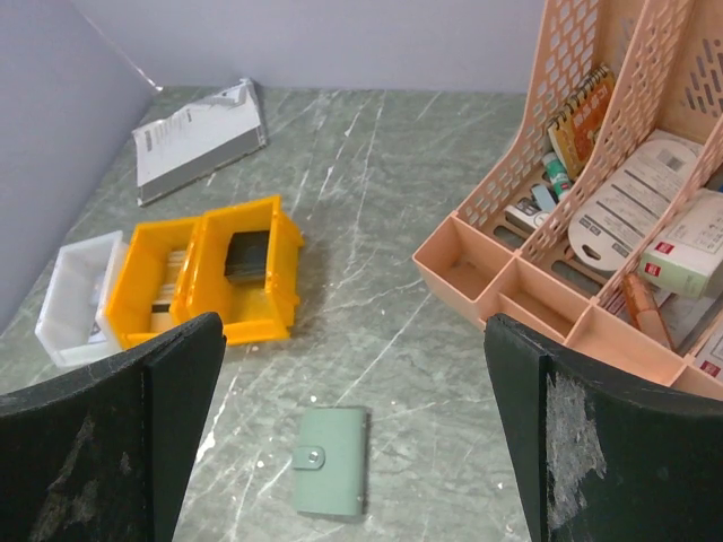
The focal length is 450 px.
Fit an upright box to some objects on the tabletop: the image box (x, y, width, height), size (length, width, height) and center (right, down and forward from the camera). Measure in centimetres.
- green wallet: [291, 408, 76, 108]; [10.5, 7.8, 1.8]; [-3.3, 20.3, 48.0] cm
- yellow plastic bin: [186, 195, 118, 151]; [17.6, 12.6, 7.8]; [-14.4, 0.6, 58.7] cm

